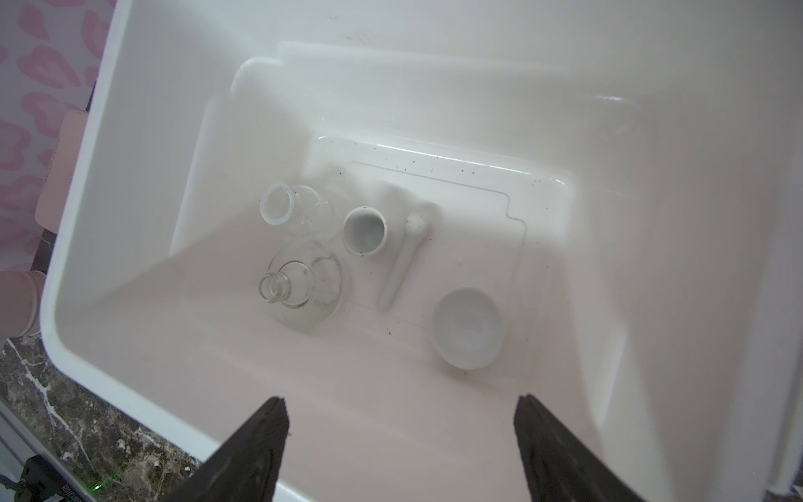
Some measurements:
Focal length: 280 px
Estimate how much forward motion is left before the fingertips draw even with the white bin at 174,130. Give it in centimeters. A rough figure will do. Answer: Estimated 15 cm.
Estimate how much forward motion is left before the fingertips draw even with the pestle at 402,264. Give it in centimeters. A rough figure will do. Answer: Estimated 18 cm.
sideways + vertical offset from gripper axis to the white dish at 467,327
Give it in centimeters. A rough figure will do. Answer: You'd move 6 cm to the right and 8 cm down.
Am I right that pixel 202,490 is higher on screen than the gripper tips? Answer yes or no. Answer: No.
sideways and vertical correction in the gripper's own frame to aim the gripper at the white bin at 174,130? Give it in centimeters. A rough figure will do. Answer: The sideways and vertical offset from the gripper's axis to the white bin at 174,130 is 16 cm to the left and 7 cm up.
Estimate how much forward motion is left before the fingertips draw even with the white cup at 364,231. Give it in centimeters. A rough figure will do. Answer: Estimated 18 cm.
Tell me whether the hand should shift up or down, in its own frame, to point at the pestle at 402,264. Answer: To aim directly at the pestle at 402,264, the end effector must shift, in its own frame, down.
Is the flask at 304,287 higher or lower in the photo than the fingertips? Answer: The flask at 304,287 is higher in the photo.
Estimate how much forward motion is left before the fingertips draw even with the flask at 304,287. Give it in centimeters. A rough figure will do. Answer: Estimated 14 cm.
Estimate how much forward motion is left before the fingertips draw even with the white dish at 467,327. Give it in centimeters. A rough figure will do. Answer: Estimated 13 cm.
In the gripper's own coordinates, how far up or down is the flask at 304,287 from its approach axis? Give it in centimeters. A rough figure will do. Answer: The up/down move of the end effector in its own frame that lines it up with the flask at 304,287 is 5 cm down.
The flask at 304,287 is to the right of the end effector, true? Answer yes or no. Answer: no
